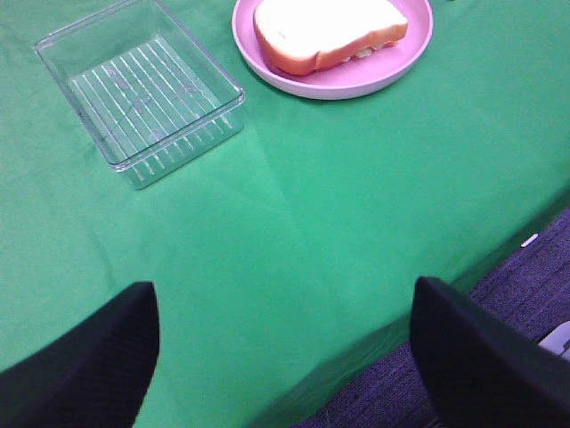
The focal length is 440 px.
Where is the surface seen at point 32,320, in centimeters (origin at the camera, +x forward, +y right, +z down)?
(34.8, -19.7, 9.9)

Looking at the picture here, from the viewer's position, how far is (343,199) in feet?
1.284

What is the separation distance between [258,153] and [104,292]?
18.0 cm

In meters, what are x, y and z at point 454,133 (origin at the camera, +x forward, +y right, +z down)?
(0.423, 0.164, -0.059)

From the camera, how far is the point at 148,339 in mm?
111

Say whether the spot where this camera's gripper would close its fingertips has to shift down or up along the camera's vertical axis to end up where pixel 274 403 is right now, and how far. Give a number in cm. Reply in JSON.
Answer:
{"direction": "down", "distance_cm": 11.7}

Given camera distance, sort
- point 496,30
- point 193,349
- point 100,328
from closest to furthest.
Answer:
point 100,328 < point 193,349 < point 496,30

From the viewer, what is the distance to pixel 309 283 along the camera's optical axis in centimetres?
35.4

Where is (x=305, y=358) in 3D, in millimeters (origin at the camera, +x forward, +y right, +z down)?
(326, 16, 121)

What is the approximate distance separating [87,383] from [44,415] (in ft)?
0.049

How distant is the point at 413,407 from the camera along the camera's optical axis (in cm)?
92.4

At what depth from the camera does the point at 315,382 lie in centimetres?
34.0

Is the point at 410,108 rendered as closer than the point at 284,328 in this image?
No

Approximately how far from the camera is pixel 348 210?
0.385 metres

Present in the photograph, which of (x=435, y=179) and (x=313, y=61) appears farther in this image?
(x=313, y=61)

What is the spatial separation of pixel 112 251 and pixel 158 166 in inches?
3.30

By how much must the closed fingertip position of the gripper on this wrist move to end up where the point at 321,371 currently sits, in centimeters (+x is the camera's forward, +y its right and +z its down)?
(20.9, 2.8, 10.0)

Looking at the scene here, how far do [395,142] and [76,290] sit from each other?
30.9 centimetres

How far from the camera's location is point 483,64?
466 mm

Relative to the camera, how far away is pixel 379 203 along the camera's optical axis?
0.388m

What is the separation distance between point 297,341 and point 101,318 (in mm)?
257

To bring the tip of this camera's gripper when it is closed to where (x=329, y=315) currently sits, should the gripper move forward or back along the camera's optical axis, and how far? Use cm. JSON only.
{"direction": "forward", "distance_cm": 22.1}

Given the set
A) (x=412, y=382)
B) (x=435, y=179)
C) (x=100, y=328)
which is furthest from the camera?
(x=412, y=382)

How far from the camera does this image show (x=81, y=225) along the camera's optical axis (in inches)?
15.29

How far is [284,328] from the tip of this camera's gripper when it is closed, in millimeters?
228

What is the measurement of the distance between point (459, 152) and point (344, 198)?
0.119 meters

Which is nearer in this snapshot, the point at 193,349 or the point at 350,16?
the point at 193,349
